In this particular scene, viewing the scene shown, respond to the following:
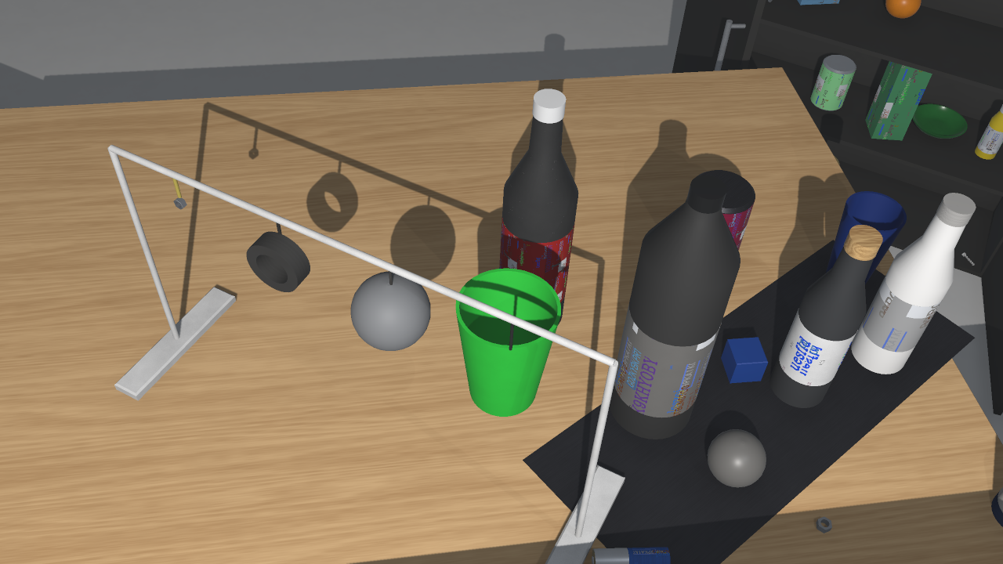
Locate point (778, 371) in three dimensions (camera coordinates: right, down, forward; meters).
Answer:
(0.296, 0.096, 1.002)

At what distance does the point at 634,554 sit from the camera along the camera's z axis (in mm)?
863

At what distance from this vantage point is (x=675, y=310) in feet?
2.706

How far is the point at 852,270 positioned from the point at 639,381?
22.5 cm

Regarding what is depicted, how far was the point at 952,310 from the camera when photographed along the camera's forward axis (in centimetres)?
210.3

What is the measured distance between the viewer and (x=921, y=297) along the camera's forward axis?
3.112 ft

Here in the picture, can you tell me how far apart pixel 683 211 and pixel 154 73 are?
2172 mm

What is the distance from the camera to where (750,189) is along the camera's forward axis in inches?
42.44

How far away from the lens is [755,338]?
40.36 inches

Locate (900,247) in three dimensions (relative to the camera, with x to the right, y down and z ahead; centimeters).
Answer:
(94.9, -8.3, 222.5)

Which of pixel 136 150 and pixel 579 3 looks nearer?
pixel 136 150

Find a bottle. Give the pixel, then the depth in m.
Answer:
[541,200], 0.916 m

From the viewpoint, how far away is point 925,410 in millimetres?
1011

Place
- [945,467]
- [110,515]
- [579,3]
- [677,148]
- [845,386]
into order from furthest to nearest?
[579,3] > [677,148] > [845,386] > [945,467] > [110,515]

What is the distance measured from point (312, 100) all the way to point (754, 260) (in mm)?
653

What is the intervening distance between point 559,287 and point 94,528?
1.699ft

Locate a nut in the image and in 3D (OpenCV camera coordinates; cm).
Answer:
(823, 528), at (31.1, 23.8, 90.4)

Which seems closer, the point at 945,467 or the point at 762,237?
the point at 945,467

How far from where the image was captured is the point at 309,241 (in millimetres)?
1147
